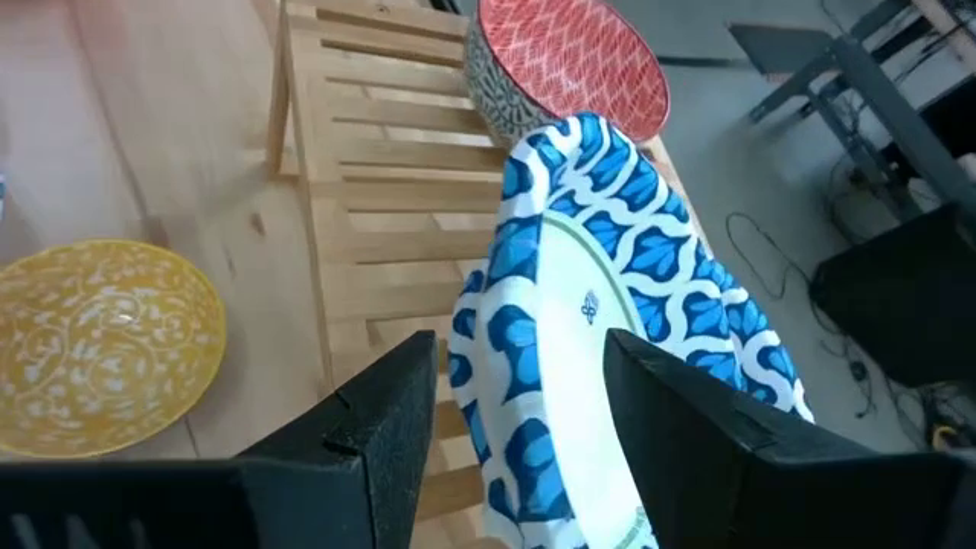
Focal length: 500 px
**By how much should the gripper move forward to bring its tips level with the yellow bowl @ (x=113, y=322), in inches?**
roughly 7.4in

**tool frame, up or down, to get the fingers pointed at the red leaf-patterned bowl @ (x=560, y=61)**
up

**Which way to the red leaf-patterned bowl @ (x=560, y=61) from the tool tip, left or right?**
right

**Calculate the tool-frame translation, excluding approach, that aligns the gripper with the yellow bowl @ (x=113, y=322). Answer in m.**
0.253m to the left; 0.083m down

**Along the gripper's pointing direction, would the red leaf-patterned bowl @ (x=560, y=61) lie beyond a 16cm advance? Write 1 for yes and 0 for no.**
1

